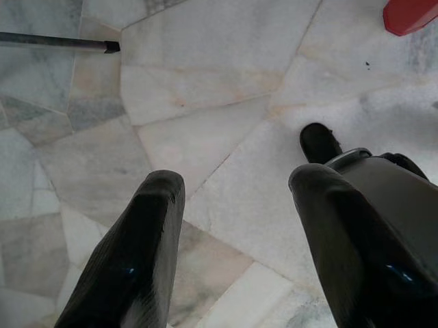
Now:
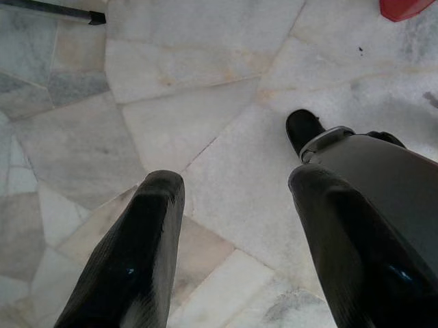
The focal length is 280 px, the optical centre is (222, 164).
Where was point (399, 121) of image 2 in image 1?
[409, 132]
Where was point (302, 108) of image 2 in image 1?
[314, 122]
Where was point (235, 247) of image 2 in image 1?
[253, 260]
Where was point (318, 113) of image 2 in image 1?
[330, 126]
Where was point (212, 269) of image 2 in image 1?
[231, 282]
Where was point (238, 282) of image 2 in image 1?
[257, 294]
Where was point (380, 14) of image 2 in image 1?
[385, 29]
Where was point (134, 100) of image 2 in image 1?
[149, 121]
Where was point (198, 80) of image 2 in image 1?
[210, 100]
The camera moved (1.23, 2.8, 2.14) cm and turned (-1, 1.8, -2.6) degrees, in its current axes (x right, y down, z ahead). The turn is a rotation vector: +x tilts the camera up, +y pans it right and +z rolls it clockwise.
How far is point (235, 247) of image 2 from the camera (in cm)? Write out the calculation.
Same point in image 1: (253, 260)
Lens distortion: small
With the camera's turn undone = (253, 260) rotated by (1, -1.8, 2.6) degrees = (240, 255)
Parallax in y = 255 − 247 = 8 px, too small to triangulate
Depth by eye ≈ 68.0 cm
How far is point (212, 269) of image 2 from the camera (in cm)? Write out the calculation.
Same point in image 1: (231, 282)
Lens distortion: small
With the camera's turn undone = (231, 282) rotated by (1, -1.8, 2.6) degrees = (217, 276)
Parallax in y = 276 − 269 = 7 px, too small to triangulate
Depth by eye ≈ 70.3 cm
